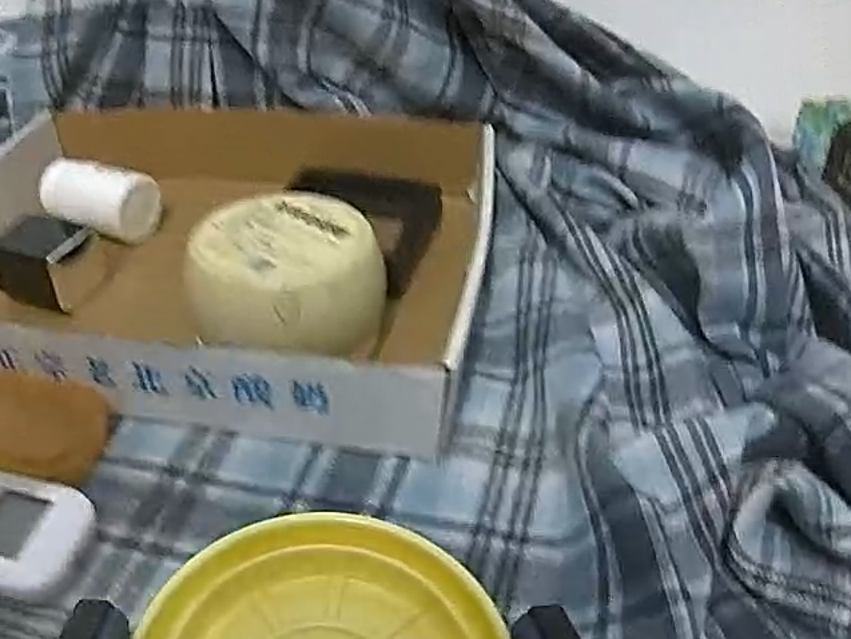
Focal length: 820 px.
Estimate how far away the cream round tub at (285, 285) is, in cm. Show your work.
Physical span ~ 7.1 cm
Opposite edges: (182, 263), (387, 280)
Span in pixels = sqrt((387 - 182)**2 + (280 - 263)**2) = 206 px
Depth = focal length * physical span / span in pixels = 820 * 7.1 / 206 = 28.3 cm
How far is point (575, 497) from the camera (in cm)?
24.3
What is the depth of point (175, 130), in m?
0.41
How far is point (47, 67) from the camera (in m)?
0.39
